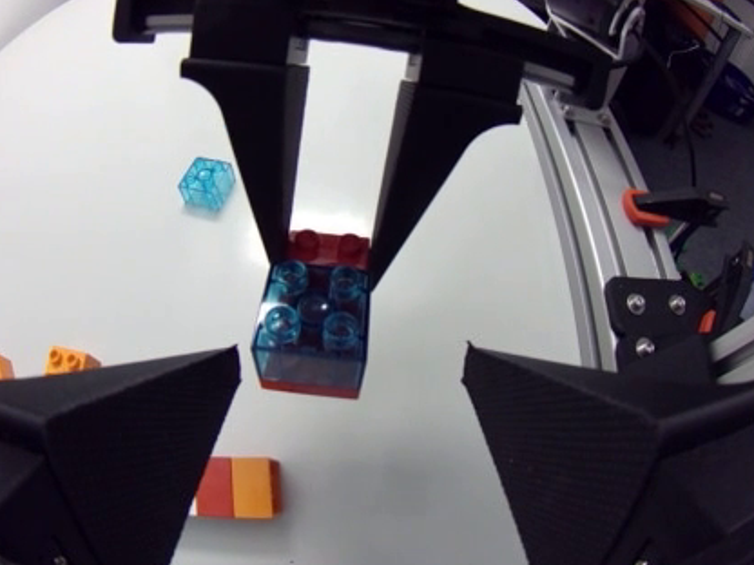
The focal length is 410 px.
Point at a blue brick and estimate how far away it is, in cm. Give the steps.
Location: (209, 180)
Edge pixels: (199, 207), (213, 160)
Apparent size = sqrt((213 - 199)^2 + (207 - 160)^2) = 49 px
Physical size: about 3.6 cm
Distance = focal length * physical size / apparent size = 410 * 3.6 / 49 = 30.1 cm
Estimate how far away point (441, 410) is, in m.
0.22
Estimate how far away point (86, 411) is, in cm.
4.8
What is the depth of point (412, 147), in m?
0.11
